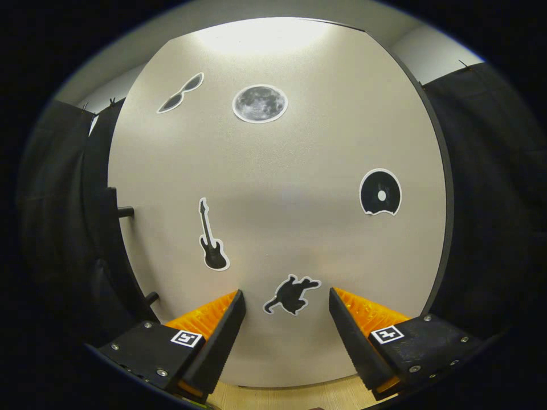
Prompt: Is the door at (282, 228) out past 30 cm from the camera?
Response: No.

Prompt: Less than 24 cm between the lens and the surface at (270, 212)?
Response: Yes.

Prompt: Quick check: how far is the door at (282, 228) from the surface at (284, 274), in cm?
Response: My estimate is 4.5 cm.

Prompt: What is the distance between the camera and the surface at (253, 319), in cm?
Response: Roughly 14.3 cm.

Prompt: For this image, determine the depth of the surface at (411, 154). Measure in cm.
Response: The depth is 14.3 cm.

